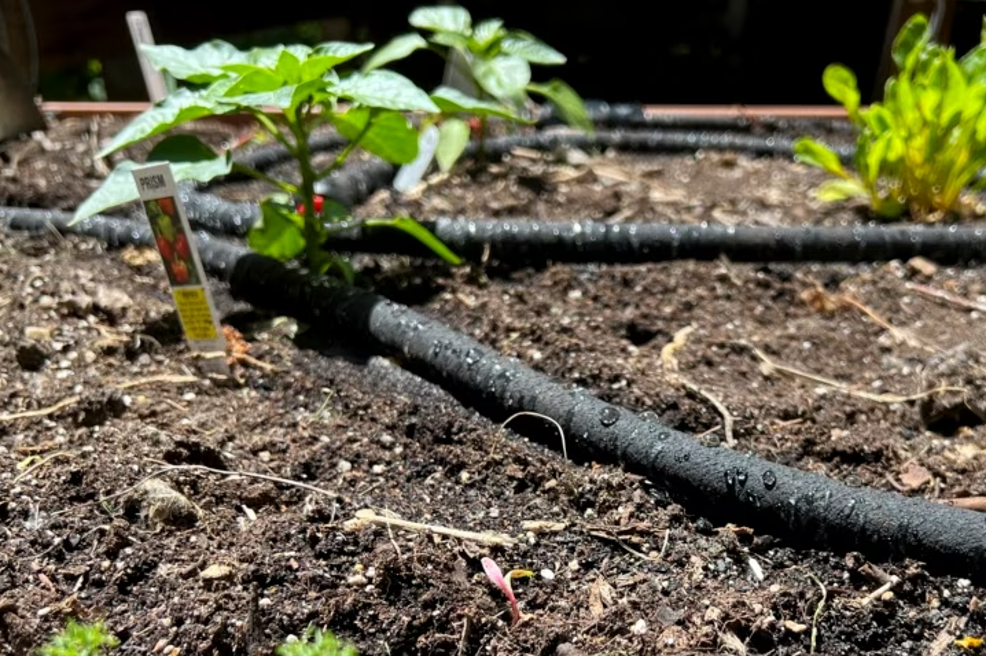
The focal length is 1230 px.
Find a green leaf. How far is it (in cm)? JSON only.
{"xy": [166, 150], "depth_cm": 59.1}
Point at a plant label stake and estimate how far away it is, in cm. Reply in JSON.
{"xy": [180, 260], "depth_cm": 53.0}
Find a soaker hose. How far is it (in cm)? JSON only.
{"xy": [669, 236], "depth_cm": 70.4}
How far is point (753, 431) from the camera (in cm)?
52.5
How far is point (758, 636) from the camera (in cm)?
42.7
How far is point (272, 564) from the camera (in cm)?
43.4
